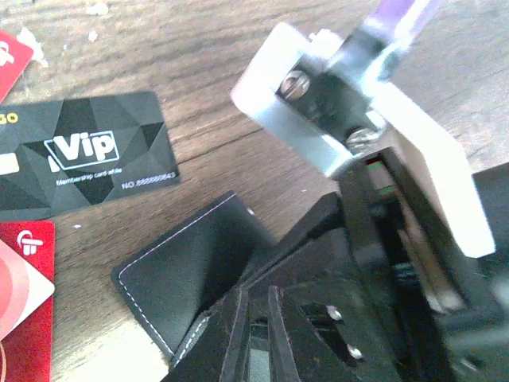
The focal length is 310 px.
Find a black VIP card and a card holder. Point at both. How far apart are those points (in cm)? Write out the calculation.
Black VIP card: at (73, 154), depth ≈ 14.9 cm
Card holder: at (176, 278), depth ≈ 15.6 cm
Gap in the image plane ≈ 7.8 cm
Depth gap = 15.6 − 14.9 = 0.7 cm
Total distance = √(gap in the image plane² + depth gap²) = √(7.8² + 0.7²) = 7.8 cm
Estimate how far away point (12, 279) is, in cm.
13.0
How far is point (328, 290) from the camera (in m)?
0.099
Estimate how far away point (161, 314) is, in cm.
15.1
